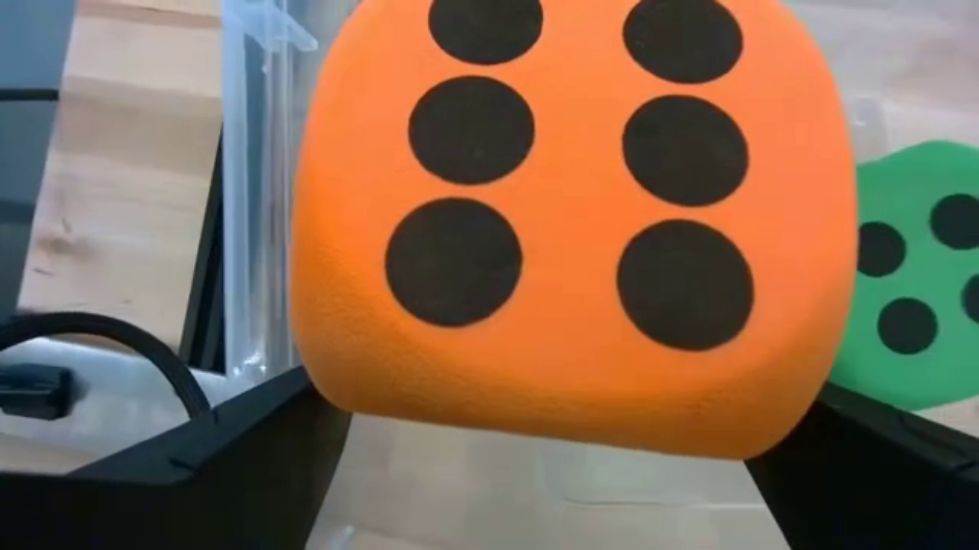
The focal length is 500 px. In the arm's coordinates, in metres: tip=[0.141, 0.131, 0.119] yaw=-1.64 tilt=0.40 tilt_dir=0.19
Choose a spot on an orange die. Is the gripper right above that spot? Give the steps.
Orange die: at (575, 222)
Where the gripper would land: (539, 365)
Gap right in the picture ≈ 0.005 m
Gap up in the picture ≈ 0.024 m
Picture right, in the arm's axes = (cos(yaw), sin(yaw)) = (cos(-1.64), sin(-1.64)) = (-0.069, -0.998)
Picture up, in the arm's axes = (-sin(yaw), cos(yaw)) = (0.998, -0.069)
Move = gap right × picture right + gap up × picture up = 0.005 × (-0.069, -0.998) + 0.024 × (0.998, -0.069) = (0.024, -0.007) m
Target = tip + move = (0.141, 0.131) + (0.024, -0.007) = (0.165, 0.124) m
Distance to move = √(0.024² + (-0.007)²) = 0.025 m
Lined up (within 0.02 m)? 0.025 ≥ 0.02, so no
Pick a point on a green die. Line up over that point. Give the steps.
Green die: at (909, 353)
Where the gripper would land: (539, 365)
Gap right in the picture ≈ 0.110 m
Gap up in the picture ≈ -0.002 m
Picture right, in the arm's axes = (cos(yaw), sin(yaw)) = (cos(-1.64), sin(-1.64)) = (-0.069, -0.998)
Picture up, in the arm's axes = (-sin(yaw), cos(yaw)) = (0.998, -0.069)
Move = gap right × picture right + gap up × picture up = 0.110 × (-0.069, -0.998) + (-0.002) × (0.998, -0.069) = (-0.010, -0.110) m
Target = tip + move = (0.141, 0.131) + (-0.010, -0.110) = (0.131, 0.021) m
Distance to move = √((-0.010)² + (-0.110)²) = 0.110 m
Lined up before the move (within 0.02 m)? 0.110 ≥ 0.02, so no
